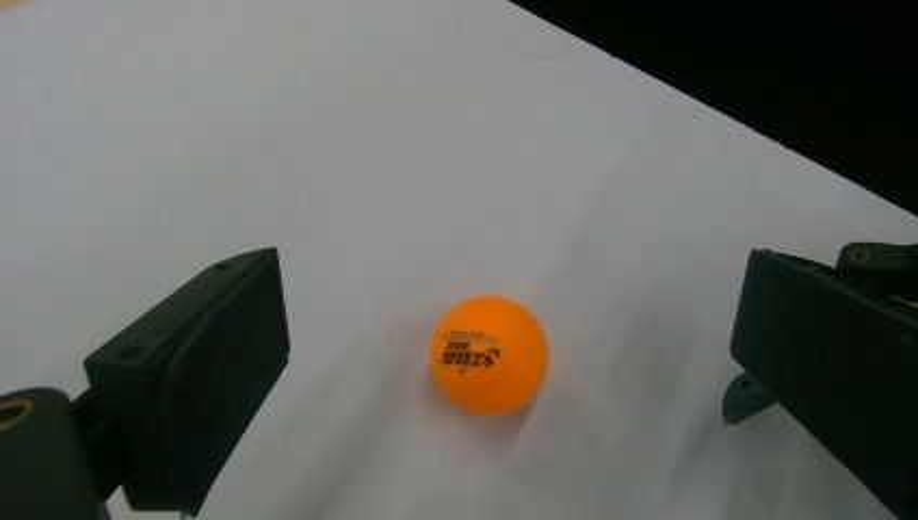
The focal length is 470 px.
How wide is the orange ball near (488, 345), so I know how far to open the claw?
4 centimetres.
